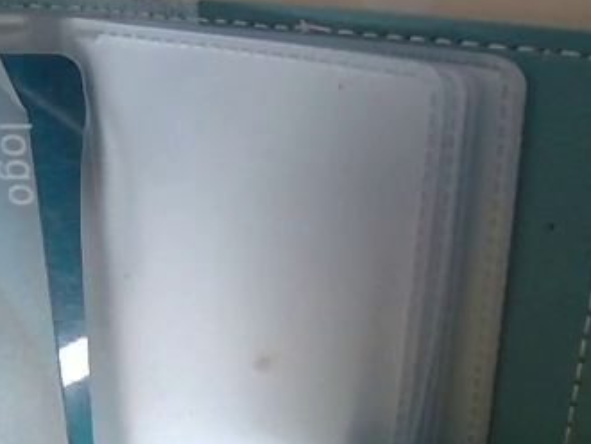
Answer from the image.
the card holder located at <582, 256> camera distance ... 76mm
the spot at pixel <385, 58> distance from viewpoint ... 79mm
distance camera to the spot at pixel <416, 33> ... 81mm
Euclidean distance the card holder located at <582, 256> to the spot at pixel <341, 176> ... 30mm
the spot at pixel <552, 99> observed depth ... 74mm
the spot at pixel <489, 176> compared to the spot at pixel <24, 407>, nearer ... the spot at pixel <489, 176>
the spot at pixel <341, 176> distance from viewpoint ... 85mm
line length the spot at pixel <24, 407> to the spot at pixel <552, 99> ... 90mm
